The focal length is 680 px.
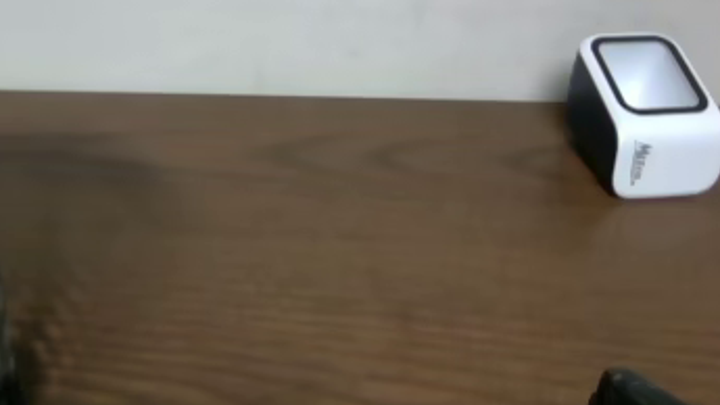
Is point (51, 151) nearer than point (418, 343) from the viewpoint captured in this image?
No

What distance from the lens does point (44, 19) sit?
60.0 centimetres

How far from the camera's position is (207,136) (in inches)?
23.02

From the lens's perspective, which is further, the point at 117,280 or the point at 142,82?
the point at 142,82

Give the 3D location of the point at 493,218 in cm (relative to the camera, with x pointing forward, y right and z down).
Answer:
(51.6, 9.7, 1.1)

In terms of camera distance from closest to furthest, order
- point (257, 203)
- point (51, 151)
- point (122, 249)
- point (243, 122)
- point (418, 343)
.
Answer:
point (418, 343)
point (122, 249)
point (257, 203)
point (51, 151)
point (243, 122)

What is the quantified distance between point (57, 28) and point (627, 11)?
0.523 m

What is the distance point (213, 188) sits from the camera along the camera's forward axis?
0.526m

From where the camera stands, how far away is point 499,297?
0.452 meters

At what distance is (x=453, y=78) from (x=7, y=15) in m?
0.426

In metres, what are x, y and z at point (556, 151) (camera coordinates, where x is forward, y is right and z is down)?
(0.597, 0.166, -0.045)

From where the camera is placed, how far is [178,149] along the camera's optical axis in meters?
0.567

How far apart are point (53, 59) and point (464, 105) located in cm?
39.9

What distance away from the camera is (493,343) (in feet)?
1.379

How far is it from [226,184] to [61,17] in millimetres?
244

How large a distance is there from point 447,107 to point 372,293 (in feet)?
0.862

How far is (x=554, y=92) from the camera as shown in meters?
0.668

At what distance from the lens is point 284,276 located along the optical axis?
0.452m

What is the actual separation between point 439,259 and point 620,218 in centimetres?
15.2

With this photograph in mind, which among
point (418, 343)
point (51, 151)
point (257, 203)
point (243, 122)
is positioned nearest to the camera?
point (418, 343)

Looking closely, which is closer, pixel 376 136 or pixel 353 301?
pixel 353 301

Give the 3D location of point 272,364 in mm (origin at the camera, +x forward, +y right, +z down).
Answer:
(395, -52, 93)

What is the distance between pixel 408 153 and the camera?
581 mm
